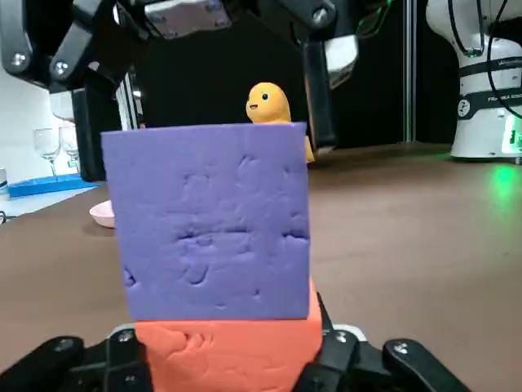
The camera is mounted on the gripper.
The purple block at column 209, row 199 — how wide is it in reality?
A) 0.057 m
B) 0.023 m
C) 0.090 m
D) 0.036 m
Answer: A
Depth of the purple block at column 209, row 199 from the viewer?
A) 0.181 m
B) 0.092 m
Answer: B
